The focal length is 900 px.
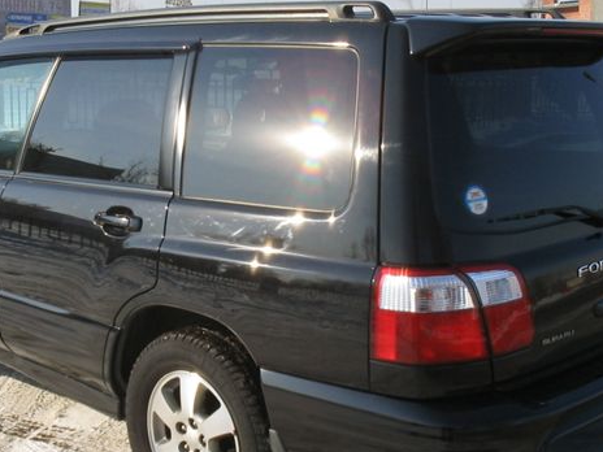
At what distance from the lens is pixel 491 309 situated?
8.66 feet

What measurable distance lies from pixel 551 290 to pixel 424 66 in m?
0.79

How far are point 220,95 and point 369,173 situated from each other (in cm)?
76

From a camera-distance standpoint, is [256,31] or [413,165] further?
[256,31]

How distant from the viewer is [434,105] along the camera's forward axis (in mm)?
2735

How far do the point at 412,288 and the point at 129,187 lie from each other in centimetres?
131

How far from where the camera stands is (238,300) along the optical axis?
2.92m

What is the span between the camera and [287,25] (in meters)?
3.06

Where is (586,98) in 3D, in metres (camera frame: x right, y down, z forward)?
(1.02, -0.46, 3.32)

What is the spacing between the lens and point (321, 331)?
2.74 metres

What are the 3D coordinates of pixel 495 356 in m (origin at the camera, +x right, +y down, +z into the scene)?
(0.57, 0.38, 2.67)

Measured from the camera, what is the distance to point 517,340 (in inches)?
107

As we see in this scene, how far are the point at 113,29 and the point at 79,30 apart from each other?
0.29m

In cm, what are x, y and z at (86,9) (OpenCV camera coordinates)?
(-1495, -1504, 6227)

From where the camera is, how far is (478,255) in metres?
2.66

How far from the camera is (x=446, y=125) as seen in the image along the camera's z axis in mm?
2737

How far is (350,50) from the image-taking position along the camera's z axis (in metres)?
2.84

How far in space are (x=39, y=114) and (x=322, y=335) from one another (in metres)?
1.90

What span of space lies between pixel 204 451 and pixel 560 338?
1264 millimetres
